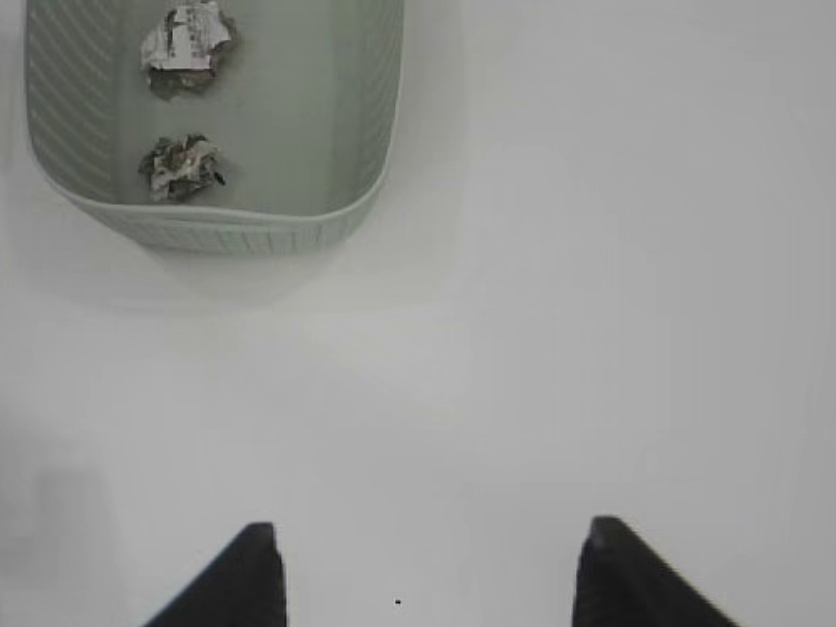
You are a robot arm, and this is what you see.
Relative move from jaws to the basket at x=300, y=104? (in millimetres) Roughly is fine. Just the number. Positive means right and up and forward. [-62, 20, 367]
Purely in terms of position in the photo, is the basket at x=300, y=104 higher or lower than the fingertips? higher
